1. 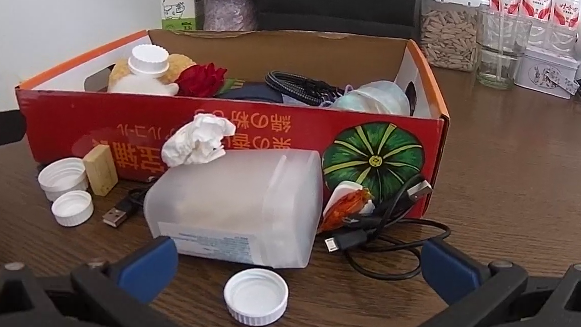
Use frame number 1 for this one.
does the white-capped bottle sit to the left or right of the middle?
Right.
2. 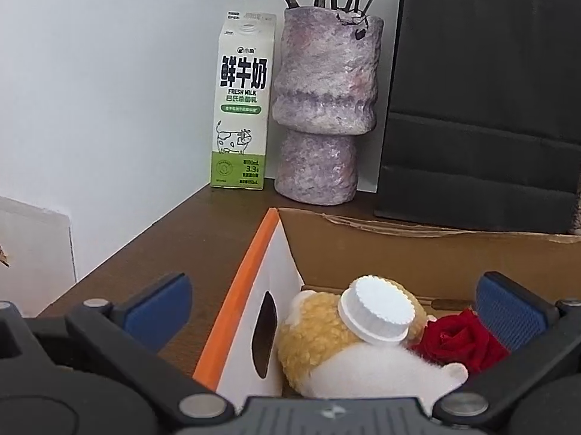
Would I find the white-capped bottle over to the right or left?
Right.
